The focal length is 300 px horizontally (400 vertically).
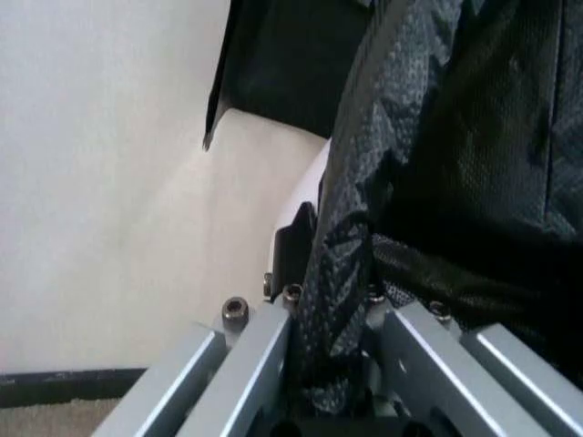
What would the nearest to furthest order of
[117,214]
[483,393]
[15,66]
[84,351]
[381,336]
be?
[483,393]
[381,336]
[15,66]
[117,214]
[84,351]

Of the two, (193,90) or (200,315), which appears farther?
(200,315)

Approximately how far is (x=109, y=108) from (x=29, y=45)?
0.070 meters

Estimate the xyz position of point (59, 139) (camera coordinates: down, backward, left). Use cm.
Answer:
(-6.3, -30.5, 24.0)

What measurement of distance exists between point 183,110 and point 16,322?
1.067ft

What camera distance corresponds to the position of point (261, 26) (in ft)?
0.961

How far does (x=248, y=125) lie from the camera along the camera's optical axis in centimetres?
35.5

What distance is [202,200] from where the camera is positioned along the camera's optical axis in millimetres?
383

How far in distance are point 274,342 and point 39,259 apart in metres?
0.415

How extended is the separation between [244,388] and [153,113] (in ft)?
1.007

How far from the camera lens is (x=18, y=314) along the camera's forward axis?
0.389 metres

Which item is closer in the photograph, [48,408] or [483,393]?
[483,393]

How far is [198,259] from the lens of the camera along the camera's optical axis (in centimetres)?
42.2

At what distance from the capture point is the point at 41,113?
0.290 meters

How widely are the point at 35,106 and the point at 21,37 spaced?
4.7cm

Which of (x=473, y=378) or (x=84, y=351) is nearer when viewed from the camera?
(x=473, y=378)

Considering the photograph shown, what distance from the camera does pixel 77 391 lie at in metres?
0.470

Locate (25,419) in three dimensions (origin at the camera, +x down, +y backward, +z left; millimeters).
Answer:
(225, -443, 400)

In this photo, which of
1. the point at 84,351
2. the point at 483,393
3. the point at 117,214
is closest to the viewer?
the point at 483,393

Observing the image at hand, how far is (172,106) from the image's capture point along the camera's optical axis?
0.318m

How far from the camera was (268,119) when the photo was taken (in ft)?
1.173

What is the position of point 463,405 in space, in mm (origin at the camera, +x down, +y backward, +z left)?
(30, -62, -37)

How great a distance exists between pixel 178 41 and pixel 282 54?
105 mm
